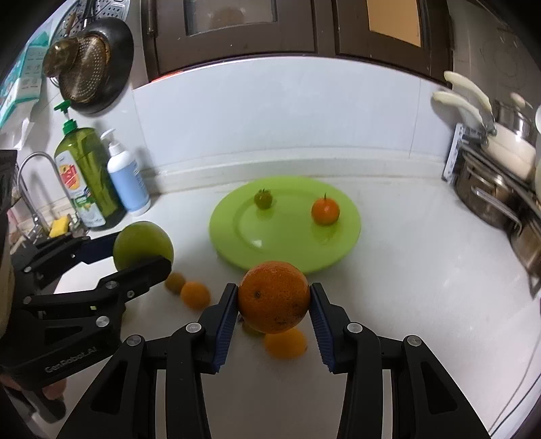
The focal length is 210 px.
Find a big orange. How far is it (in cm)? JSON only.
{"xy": [273, 291], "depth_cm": 10.3}
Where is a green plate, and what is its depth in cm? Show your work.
Location: (249, 235)
Edges: (210, 218), (360, 229)
Size in the image = √((360 − 210)² + (229 − 218)²) = 150 px
Actual size ≈ 22.1 cm
Distance from the camera = focal length × actual size / size in the image = 210 × 22.1 / 150 = 30.9 cm
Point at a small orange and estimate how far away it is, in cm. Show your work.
Location: (325, 211)
Edges: (317, 199), (333, 223)
Size in the image = √((333 − 317)² + (223 − 199)²) = 29 px
Actual size ≈ 4.0 cm
Distance from the camera = focal length × actual size / size in the image = 210 × 4.0 / 29 = 29.0 cm
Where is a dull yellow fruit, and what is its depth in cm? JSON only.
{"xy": [286, 345], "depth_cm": 16.3}
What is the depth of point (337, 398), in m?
0.139
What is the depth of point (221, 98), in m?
0.318
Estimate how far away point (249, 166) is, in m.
0.403
